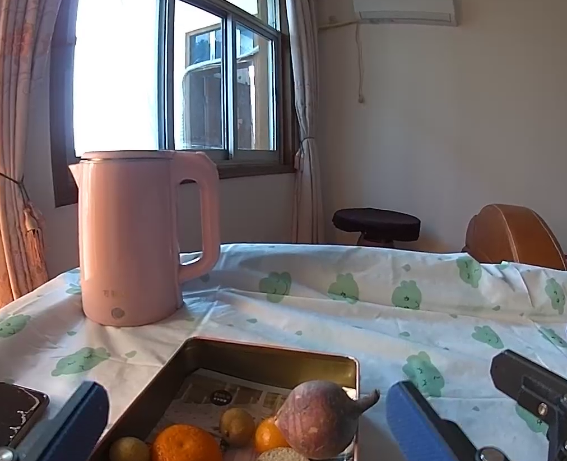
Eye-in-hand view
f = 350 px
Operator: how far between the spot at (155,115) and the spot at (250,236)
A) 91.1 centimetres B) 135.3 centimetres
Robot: A
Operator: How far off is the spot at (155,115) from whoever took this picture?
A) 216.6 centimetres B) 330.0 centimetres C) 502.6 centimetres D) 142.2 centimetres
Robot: D
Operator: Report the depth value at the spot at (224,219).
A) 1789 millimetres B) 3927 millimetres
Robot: A
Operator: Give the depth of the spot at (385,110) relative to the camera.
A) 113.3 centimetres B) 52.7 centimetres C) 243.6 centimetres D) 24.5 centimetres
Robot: C
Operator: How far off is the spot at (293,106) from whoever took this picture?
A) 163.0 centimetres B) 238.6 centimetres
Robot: B
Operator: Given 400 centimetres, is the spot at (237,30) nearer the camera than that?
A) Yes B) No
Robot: A
